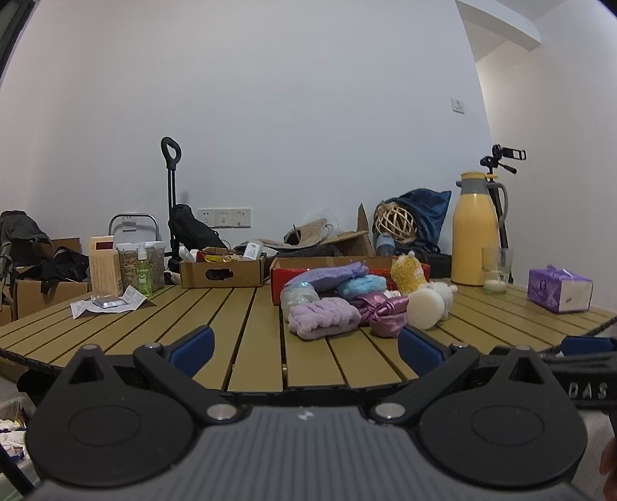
distance from camera to the surface at (x=482, y=196)? Report lengths in centimeters. A rough figure will do. Digits only. 67
distance from camera to the surface at (x=114, y=219)? Report lengths in centimeters. A rough figure will do. Digits only. 124
distance from camera to the surface at (x=498, y=316)? Report lengths in centimeters. A rough figure will do. Digits only. 42
distance from camera to the surface at (x=65, y=259)? Report lengths in centimeters. A rough figure will do. Digits only. 82
distance from camera to the surface at (x=518, y=378)? Report lengths in centimeters. A rough figure will do. Digits only. 7
distance from camera to the surface at (x=399, y=315)? Report lengths in centimeters. A rough figure will do. Digits only. 37
How far apart, point to point, are the surface at (x=518, y=378) and the surface at (x=114, y=219)? Report lengths in centimeters. A rough figure will do. Digits only. 160
How far is the surface at (x=333, y=300) from me, looking through this camera? Report lengths in centimeters. A rough figure will do. Digits only. 42
